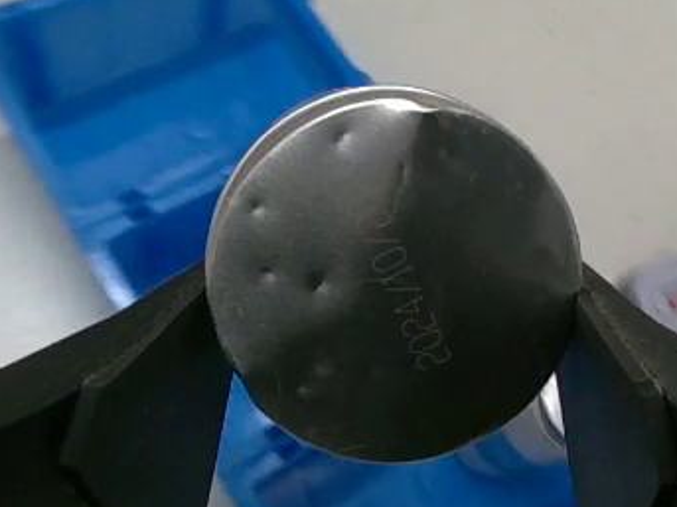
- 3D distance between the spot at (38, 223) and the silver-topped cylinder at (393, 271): 478 mm
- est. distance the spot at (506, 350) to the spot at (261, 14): 544 mm
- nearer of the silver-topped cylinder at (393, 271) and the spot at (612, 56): The silver-topped cylinder at (393, 271)
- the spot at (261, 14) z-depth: 618 mm
